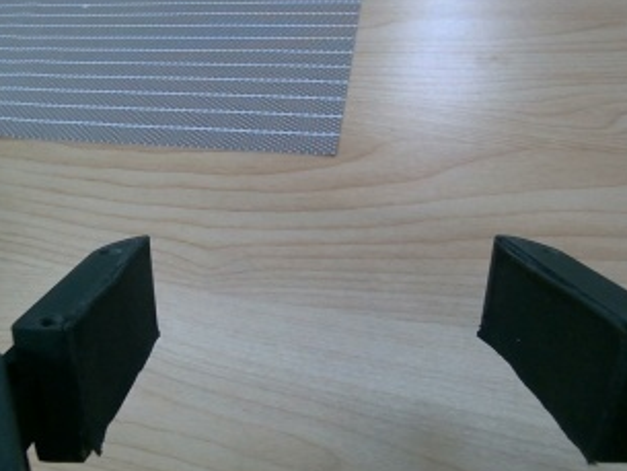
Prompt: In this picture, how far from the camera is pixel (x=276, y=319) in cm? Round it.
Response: 16

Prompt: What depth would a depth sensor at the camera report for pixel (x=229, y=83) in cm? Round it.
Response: 23

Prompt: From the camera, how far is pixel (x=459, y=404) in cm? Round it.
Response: 14

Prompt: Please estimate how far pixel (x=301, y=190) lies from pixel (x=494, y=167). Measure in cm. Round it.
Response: 8

